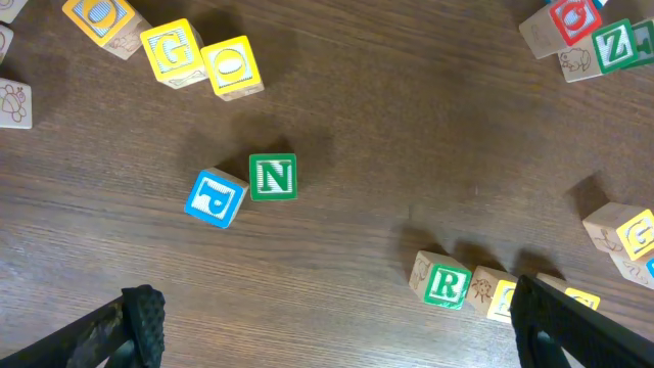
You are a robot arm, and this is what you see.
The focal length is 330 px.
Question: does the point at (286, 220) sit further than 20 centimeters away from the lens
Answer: yes

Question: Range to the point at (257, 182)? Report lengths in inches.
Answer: 8.5

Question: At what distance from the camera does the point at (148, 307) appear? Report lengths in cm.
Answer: 8.2

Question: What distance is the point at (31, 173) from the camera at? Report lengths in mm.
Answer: 230

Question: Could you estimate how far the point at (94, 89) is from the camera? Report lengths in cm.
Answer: 22.9

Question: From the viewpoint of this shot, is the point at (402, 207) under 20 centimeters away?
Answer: no

